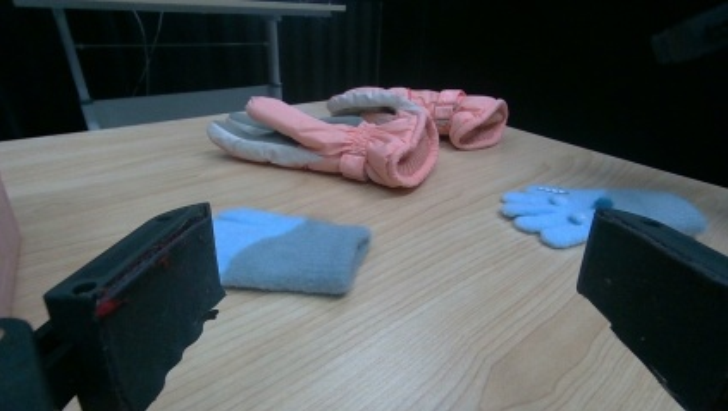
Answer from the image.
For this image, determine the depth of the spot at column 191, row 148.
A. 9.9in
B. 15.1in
B.
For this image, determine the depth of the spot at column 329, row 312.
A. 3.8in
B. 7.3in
B.
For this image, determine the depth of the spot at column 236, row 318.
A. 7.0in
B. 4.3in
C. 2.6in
A.
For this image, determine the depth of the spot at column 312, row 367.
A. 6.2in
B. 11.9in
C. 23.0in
A.
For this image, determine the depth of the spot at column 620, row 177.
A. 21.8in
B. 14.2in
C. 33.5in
B.
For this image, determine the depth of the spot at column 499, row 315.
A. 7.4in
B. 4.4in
A.
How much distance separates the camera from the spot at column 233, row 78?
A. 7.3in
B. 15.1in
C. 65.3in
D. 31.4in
C.
